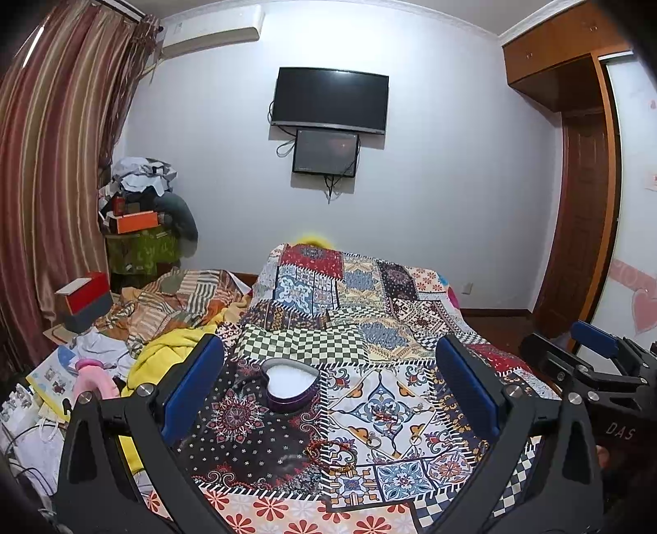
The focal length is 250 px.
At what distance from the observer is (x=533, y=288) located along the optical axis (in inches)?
72.28

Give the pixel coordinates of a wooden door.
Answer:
(583, 230)

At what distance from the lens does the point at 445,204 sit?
1.622 meters

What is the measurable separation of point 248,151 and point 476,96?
1745mm

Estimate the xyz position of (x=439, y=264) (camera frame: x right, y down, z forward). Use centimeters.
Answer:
(82.2, -0.3, 176.4)

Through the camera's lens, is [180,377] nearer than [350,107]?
Yes

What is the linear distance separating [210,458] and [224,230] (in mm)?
1631

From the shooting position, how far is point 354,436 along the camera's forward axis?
0.301 meters

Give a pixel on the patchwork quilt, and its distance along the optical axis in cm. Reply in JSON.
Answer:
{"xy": [370, 321], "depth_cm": 63.6}

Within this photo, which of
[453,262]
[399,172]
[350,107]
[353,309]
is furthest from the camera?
[453,262]

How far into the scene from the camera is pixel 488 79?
4.247 ft

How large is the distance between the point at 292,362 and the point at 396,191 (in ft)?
4.753

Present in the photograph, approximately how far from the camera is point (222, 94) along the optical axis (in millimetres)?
1374

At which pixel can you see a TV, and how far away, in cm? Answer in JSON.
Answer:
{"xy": [331, 101], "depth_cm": 135.8}

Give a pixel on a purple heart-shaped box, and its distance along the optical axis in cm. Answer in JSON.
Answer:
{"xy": [290, 388], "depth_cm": 36.2}

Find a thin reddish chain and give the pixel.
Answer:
[384, 415]

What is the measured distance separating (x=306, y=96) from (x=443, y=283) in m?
1.357

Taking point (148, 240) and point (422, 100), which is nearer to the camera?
point (148, 240)

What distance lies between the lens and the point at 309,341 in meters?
0.507

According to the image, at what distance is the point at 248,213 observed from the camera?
164.5cm

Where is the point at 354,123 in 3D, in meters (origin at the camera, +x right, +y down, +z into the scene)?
(0.159, -0.883, 1.400)

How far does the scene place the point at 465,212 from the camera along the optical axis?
64.43 inches

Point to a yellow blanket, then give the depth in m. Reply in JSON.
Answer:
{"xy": [164, 349], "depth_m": 0.448}
